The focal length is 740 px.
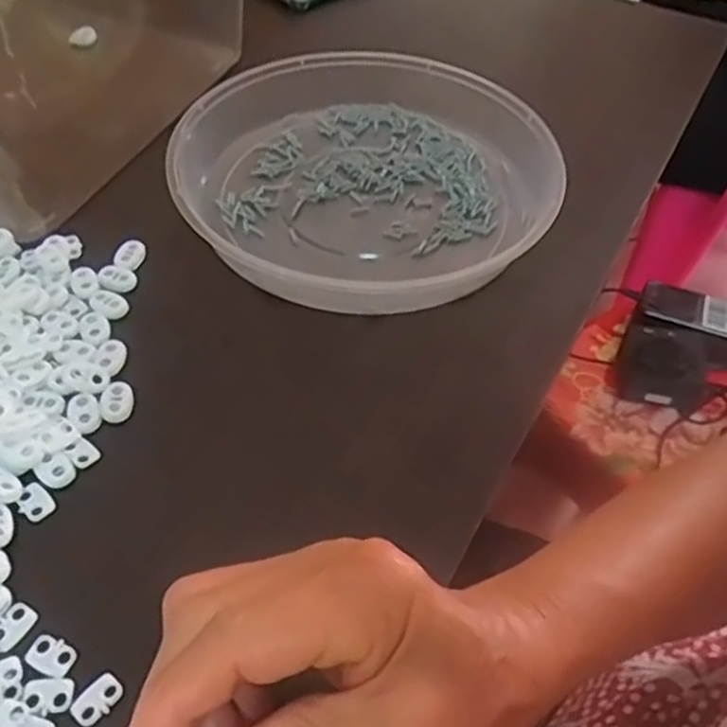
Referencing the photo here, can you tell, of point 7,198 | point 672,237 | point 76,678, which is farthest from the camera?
point 672,237

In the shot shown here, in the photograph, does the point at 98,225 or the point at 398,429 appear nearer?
the point at 398,429

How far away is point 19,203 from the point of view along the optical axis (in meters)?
0.42

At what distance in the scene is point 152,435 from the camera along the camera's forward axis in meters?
0.36

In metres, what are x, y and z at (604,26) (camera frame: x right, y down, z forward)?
(0.232, -0.324, 0.708)

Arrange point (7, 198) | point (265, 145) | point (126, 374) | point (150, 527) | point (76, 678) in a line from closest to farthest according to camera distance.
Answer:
point (76, 678), point (150, 527), point (126, 374), point (7, 198), point (265, 145)

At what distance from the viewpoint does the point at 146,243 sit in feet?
1.45

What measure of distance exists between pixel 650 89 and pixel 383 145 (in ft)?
1.17

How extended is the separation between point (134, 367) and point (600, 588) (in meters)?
0.25

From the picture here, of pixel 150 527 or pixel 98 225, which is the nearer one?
pixel 150 527

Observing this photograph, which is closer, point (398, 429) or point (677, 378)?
point (398, 429)

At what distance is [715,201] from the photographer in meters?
1.02

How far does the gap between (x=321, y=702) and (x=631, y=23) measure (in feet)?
2.26

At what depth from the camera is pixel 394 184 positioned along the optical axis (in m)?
0.49

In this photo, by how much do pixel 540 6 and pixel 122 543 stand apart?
656 millimetres

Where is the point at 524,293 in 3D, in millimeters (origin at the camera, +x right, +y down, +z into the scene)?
(91, -39, 417)

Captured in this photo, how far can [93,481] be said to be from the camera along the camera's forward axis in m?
0.34

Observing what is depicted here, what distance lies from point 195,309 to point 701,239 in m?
0.93

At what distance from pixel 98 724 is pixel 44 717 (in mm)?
21

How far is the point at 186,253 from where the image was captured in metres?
0.44

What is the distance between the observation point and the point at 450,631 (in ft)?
0.67

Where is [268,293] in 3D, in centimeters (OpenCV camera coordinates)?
(-5.4, -3.9, 41.8)

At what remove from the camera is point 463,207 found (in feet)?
1.54
